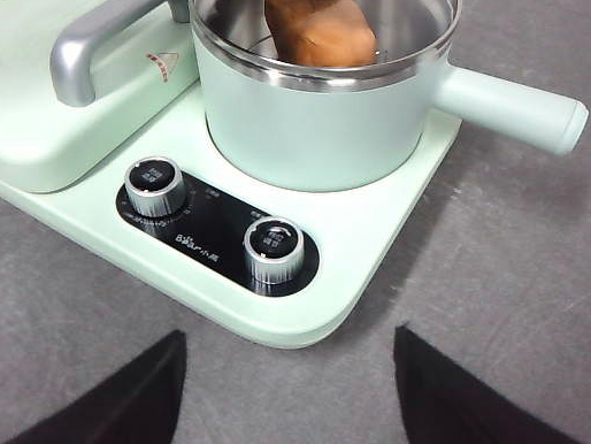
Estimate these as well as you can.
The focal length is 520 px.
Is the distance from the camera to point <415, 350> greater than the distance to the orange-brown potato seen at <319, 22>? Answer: No.
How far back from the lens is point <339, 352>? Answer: 32.4 cm or so.
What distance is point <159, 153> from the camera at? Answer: The depth is 34.6 cm.
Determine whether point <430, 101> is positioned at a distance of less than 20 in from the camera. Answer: Yes.
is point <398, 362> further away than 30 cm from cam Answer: No.
